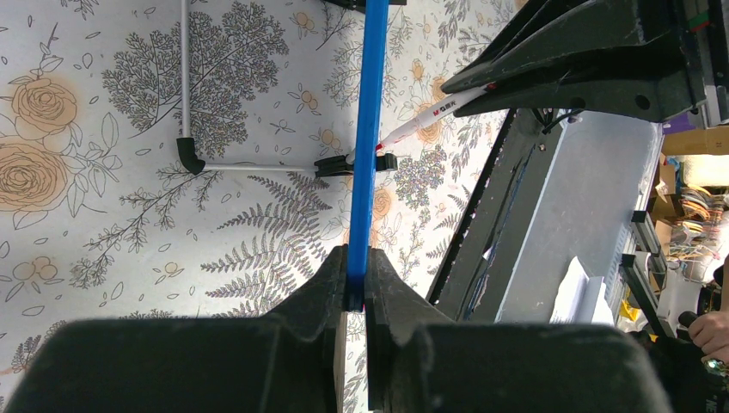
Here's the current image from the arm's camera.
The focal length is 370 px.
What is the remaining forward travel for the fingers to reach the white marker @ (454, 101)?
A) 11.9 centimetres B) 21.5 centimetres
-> A)
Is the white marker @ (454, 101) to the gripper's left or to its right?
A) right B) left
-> A)
